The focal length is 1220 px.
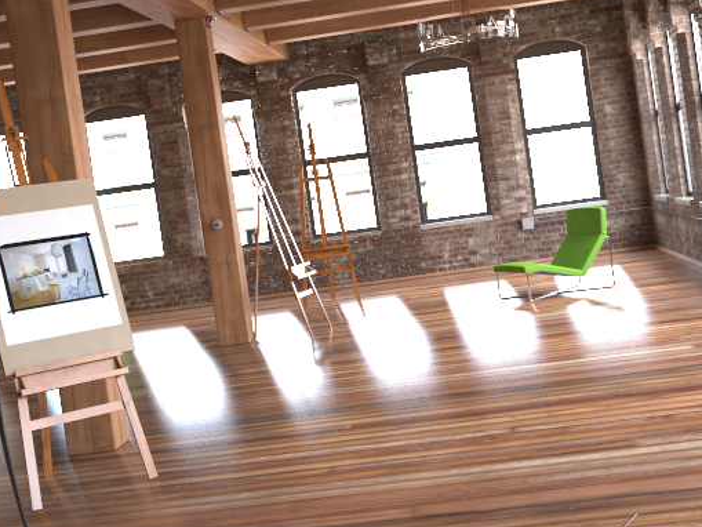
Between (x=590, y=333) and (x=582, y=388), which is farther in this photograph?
(x=590, y=333)

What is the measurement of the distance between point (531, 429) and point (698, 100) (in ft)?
23.2

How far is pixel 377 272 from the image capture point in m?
16.2

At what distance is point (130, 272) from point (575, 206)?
5999mm

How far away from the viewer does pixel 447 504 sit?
16.5 ft

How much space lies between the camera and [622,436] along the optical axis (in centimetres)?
576

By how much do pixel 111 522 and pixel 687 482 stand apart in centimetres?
248

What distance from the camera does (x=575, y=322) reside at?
32.3ft

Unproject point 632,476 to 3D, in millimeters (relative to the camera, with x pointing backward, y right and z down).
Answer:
(-5049, 1147, 866)

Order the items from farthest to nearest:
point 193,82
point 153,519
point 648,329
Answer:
point 193,82, point 648,329, point 153,519

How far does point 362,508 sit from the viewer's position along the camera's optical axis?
5.13 m

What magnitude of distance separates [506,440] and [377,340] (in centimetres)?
446

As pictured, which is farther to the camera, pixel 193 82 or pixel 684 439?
pixel 193 82

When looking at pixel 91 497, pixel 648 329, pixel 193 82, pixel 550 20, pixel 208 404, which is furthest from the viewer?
pixel 550 20

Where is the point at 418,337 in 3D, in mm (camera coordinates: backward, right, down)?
(-10239, 563, 611)

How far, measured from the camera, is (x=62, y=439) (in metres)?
7.74

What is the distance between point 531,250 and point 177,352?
6.07 metres

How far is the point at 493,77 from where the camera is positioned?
15865 mm

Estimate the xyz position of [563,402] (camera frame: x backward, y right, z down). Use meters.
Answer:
(-6.74, 1.16, 0.75)

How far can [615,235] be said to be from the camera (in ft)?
52.1

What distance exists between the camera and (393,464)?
5.84m

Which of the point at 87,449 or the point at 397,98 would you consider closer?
the point at 87,449

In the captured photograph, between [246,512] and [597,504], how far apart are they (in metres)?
1.53
